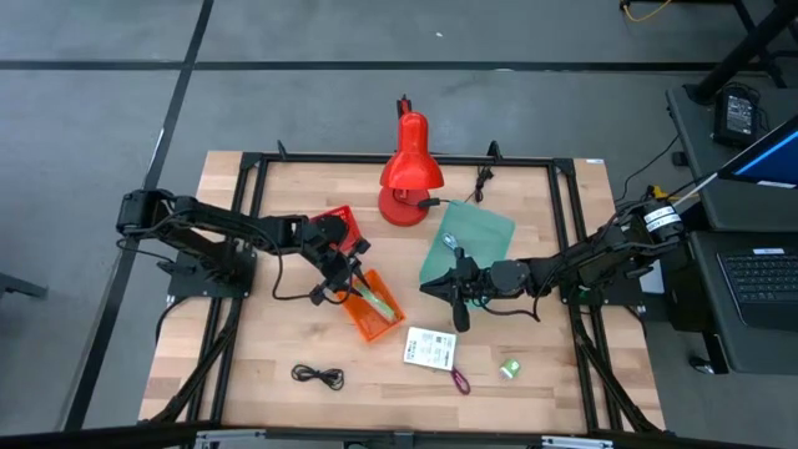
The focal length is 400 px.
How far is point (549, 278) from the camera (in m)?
0.797
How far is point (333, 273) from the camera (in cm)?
83.1
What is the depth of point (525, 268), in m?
0.760
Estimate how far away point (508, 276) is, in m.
0.759
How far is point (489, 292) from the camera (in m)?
0.833
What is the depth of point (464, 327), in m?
0.813
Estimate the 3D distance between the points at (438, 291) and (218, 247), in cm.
50.5
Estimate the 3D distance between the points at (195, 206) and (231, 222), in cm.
6.9
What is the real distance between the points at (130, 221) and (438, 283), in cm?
59.7
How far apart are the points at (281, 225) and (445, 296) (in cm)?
38.3
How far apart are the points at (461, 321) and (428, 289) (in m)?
0.113
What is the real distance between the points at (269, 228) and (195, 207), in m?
0.144
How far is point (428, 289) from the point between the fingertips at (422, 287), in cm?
1.8
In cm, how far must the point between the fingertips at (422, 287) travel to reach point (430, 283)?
2.3
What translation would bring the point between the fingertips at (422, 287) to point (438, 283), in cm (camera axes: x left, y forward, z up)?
-3.5, -1.1, 1.0
